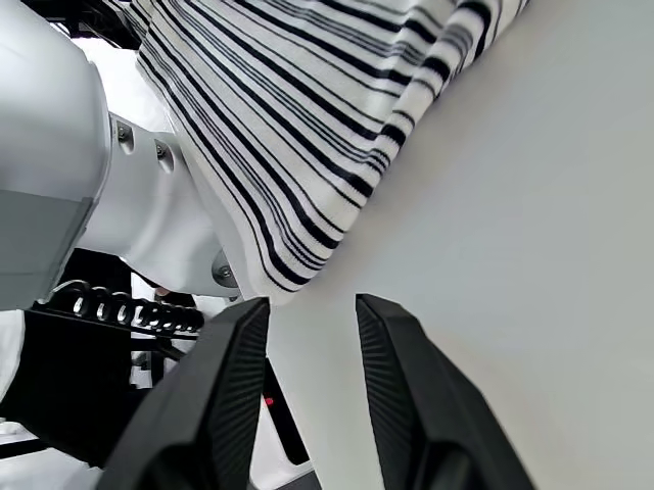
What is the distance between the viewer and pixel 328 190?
5.19 inches

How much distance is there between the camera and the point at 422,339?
7.0 centimetres

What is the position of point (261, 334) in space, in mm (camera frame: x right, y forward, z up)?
(-18, 87, -19)

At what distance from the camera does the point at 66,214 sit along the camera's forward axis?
143mm

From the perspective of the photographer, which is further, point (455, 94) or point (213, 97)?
point (213, 97)

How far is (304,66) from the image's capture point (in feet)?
0.485

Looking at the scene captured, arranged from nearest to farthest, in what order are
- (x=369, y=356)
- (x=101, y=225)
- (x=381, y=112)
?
(x=369, y=356), (x=381, y=112), (x=101, y=225)

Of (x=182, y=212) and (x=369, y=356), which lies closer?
(x=369, y=356)

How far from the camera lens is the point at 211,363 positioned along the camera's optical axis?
2.51 inches

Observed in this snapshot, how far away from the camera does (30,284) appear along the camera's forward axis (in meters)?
0.156

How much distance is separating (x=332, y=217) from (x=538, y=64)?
86 millimetres

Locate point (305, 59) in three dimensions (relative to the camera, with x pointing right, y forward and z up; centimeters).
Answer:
(-0.9, 14.8, 9.9)

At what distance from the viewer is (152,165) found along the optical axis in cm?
19.4

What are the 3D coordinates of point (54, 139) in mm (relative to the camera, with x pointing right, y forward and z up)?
(-112, 128, 54)

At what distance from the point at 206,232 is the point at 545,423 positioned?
0.668 feet

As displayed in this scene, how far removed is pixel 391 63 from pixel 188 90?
152 mm

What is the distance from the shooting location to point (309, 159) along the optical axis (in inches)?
5.55

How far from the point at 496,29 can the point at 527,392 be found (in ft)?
0.397

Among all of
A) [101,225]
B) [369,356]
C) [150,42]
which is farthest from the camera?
[150,42]

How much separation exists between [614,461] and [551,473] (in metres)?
0.016

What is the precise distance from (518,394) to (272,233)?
117mm

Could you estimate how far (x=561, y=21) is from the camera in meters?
0.099

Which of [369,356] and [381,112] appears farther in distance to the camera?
[381,112]
